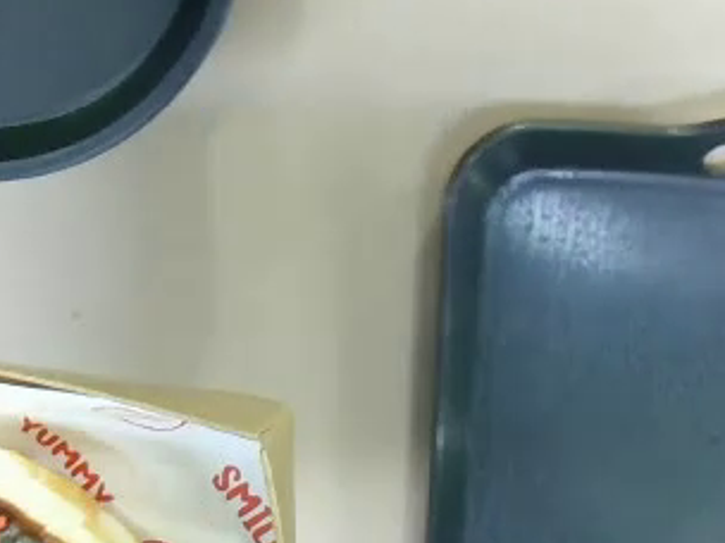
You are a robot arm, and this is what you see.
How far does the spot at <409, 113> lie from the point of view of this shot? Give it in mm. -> 314
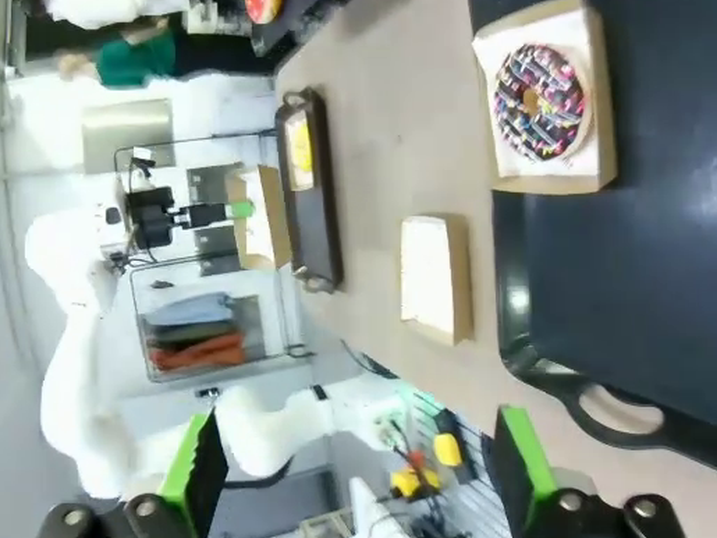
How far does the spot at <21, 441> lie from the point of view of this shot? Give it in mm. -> 3080
